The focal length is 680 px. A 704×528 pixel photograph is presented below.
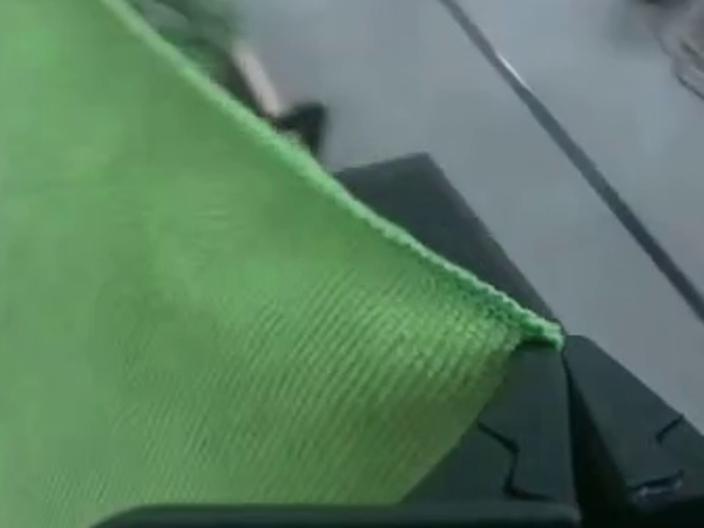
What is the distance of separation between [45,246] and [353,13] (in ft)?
8.095

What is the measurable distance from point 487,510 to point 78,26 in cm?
16.5

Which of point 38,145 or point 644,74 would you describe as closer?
point 38,145

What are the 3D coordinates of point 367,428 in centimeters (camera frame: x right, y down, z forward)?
(0.3, 2.6, 11.2)

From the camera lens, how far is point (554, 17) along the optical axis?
109.65 inches

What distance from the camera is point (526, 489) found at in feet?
0.195

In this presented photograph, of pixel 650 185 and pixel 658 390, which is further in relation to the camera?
pixel 650 185

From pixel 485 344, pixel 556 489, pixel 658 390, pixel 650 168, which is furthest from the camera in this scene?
pixel 650 168

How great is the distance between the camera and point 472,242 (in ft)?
3.333

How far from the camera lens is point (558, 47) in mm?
2640

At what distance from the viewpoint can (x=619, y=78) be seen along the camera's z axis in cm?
259.0

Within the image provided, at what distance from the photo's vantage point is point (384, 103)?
2.168 meters

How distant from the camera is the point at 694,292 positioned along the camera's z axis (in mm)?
1883

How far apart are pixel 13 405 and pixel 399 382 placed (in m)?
0.101

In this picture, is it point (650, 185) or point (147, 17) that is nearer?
point (147, 17)

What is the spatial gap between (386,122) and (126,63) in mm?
1991

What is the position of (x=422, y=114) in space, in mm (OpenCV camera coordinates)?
(228, -479, 2165)

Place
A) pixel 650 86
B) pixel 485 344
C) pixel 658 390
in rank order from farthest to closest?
pixel 650 86
pixel 658 390
pixel 485 344

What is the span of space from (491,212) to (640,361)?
1.933 feet

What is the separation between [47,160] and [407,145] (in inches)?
75.79

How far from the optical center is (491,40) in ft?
8.383

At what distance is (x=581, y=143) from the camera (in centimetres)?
224.6

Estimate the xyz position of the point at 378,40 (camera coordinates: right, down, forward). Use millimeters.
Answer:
(97, -782, 2389)
